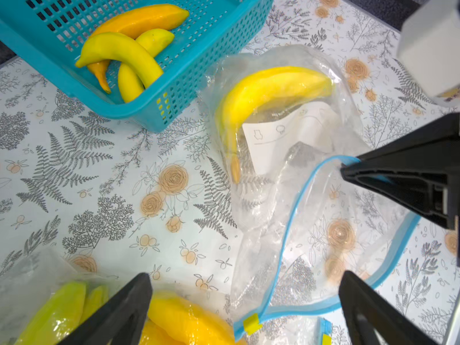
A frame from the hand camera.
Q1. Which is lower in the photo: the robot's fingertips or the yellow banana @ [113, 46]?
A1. the robot's fingertips

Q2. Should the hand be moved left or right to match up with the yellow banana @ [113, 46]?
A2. left

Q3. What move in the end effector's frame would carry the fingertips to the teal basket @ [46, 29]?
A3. 0.268m left, 0.130m up, 0.257m forward

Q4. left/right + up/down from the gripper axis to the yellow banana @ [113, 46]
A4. 0.173m left, 0.111m up

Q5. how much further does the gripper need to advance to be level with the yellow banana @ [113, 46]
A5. 0.242m

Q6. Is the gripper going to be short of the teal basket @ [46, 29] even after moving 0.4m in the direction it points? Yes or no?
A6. no

